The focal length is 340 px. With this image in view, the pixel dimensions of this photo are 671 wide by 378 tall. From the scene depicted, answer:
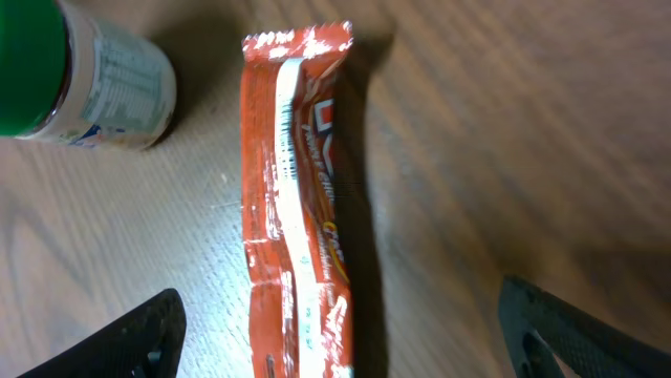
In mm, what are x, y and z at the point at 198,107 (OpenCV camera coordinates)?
(-75, -45, 190)

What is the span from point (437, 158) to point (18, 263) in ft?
0.988

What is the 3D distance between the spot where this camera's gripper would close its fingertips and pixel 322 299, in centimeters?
4.2

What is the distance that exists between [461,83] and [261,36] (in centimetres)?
8.7

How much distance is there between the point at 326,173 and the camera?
0.476 ft

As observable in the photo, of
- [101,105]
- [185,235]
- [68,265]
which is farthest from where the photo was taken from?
[68,265]

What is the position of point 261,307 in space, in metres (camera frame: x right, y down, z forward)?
(-0.030, 0.051, 0.144)

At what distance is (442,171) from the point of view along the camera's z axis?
0.143 meters

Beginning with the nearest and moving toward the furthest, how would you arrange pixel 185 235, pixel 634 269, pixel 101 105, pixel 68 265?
pixel 634 269 → pixel 101 105 → pixel 185 235 → pixel 68 265

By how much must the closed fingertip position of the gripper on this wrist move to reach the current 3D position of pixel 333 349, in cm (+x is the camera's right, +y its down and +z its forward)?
(0.1, 2.9, 3.9)

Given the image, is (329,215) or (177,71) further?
(177,71)

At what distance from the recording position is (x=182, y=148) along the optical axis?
0.635ft

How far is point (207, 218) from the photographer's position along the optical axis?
0.611 feet

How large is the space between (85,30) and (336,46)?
10.8 cm

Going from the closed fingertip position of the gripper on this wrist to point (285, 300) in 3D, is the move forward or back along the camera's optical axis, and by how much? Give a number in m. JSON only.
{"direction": "forward", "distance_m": 0.045}

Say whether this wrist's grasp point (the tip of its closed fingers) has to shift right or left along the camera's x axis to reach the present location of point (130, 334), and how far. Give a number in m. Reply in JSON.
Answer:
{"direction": "left", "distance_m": 0.040}

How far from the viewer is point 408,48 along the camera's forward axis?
0.149m

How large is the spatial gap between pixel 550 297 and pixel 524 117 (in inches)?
3.20

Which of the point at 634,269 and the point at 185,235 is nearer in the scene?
the point at 634,269

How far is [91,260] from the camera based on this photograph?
219 millimetres

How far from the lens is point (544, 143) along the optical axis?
5.11 inches

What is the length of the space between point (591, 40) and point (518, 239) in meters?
0.079

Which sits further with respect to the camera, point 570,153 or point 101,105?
point 101,105

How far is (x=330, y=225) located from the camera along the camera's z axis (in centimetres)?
14.0

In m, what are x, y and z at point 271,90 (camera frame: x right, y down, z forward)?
(-0.025, -0.039, 0.138)

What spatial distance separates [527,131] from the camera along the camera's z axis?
0.433 feet
